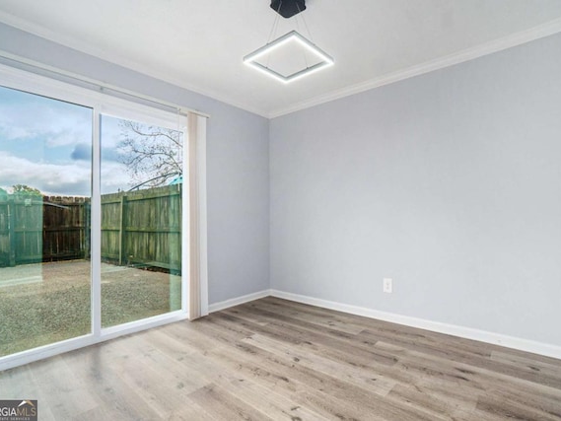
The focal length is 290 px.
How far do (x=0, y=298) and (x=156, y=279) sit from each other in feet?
4.18

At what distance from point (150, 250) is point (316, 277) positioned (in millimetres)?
2059

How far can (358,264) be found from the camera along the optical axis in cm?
348

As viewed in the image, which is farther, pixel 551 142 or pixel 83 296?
pixel 83 296

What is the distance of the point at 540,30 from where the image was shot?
7.74 ft

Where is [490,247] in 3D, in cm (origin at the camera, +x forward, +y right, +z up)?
(261, 191, -34)

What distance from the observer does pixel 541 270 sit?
238 centimetres

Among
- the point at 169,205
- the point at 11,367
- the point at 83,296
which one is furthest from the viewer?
the point at 169,205

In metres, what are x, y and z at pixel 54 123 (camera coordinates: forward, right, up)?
(2.64, -1.98, 0.76)

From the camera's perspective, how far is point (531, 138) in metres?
2.43

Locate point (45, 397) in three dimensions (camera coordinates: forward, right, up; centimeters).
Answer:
(196, -152, -122)

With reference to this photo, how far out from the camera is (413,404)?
1.80 meters

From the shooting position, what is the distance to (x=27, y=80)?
8.05 feet

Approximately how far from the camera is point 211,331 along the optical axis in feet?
9.94

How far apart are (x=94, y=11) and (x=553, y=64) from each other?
3.68m

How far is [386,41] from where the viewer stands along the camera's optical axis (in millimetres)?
2605

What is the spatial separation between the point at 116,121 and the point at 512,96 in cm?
373

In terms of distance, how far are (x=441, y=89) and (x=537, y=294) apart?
206 centimetres

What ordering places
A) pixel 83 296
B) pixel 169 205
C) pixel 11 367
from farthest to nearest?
pixel 169 205 → pixel 83 296 → pixel 11 367

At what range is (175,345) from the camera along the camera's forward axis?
272 cm

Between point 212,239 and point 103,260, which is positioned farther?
point 212,239

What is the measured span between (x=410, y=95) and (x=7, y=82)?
363cm

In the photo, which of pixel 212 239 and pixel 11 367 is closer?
pixel 11 367
